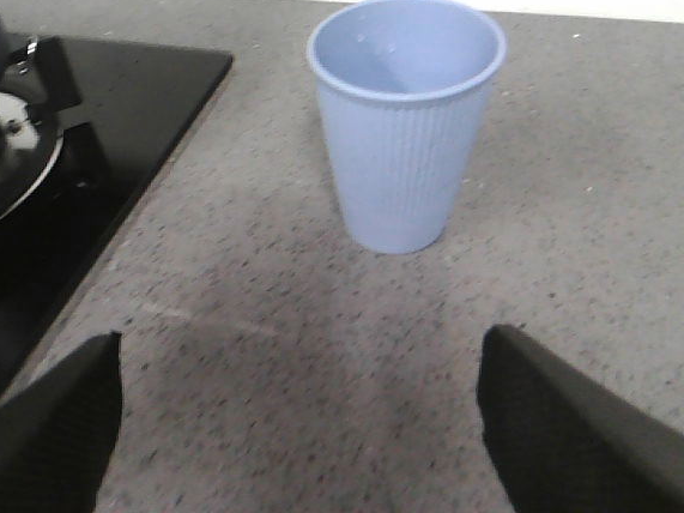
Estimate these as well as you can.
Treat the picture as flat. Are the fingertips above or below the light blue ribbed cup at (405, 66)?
In the picture, the fingertips are below the light blue ribbed cup at (405, 66).
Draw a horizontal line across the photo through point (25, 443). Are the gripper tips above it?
Yes.
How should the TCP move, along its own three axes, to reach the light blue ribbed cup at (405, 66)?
Move the gripper 2.0 inches right, 1.5 inches up and 7.7 inches forward.
